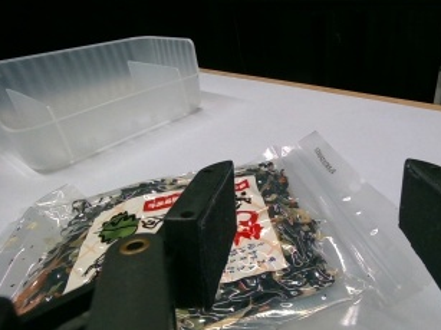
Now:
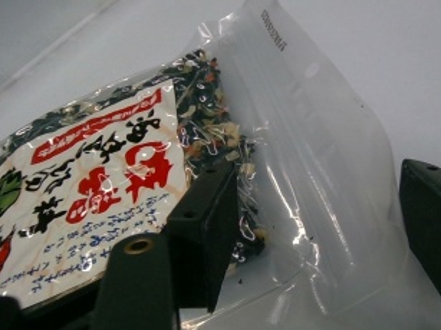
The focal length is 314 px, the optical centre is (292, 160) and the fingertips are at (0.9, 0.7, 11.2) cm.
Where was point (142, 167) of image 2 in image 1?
[241, 225]
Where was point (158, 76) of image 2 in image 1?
[241, 172]
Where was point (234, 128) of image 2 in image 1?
[305, 212]
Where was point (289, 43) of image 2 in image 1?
[337, 170]
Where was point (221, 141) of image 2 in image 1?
[297, 218]
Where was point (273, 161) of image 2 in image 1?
[336, 235]
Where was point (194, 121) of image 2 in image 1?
[277, 203]
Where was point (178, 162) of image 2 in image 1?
[268, 226]
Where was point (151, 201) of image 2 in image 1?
[251, 246]
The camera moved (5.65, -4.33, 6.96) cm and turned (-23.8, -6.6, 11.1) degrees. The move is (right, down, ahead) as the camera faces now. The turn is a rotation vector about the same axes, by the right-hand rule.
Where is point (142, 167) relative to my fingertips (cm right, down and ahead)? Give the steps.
In image 1: (241, 225)
Lens distortion: small
With the camera's turn undone = (241, 225) rotated by (23.8, 6.6, -11.1) degrees = (279, 98)
Shift in x = 279 - 142 = 137 px
Pixels from centre = 279 - 292 = -13 px
Depth = (focal length · move right - pixels from centre · move ahead) / shift = (314 · 5.65 - (-13) · 6.96) / 137 = (1774.1 - (-90.48)) / 137 = 1864.58 / 137 = 13.6 cm
Right of the camera = (x - centre x) · depth / focal length = (142 - 292) · 13.6 / 314 = -6.5 cm
Down from the camera = (y - centre y) · depth / focal length = (167 - 160) · 13.6 / 314 = 0.3 cm
Offset = (right, down, depth) - fingertips = (-6.5, 0.3, 13.6) - (0.9, 0.7, 11.2) = (-7.4, -0.4, 2.4) cm
Between the fingers? no
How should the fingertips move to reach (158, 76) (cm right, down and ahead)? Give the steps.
In image 1: (241, 172)
Lens distortion: small
With the camera's turn undone = (241, 172) rotated by (23.8, 6.6, -11.1) degrees = (266, 44)
Shift in x = 266 - 158 = 108 px
Pixels from centre = 266 - 292 = -26 px
Depth = (focal length · move right - pixels from centre · move ahead) / shift = (314 · 5.65 - (-26) · 6.96) / 108 = (1774.1 - (-180.96)) / 108 = 1955.06 / 108 = 18.1 cm
Right of the camera = (x - centre x) · depth / focal length = (158 - 292) · 18.1 / 314 = -7.7 cm
Down from the camera = (y - centre y) · depth / focal length = (76 - 160) · 18.1 / 314 = -4.8 cm
Offset = (right, down, depth) - fingertips = (-7.7, -4.8, 18.1) - (0.9, 0.7, 11.2) = (-8.6, -5.5, 6.9) cm
Between the fingers? no
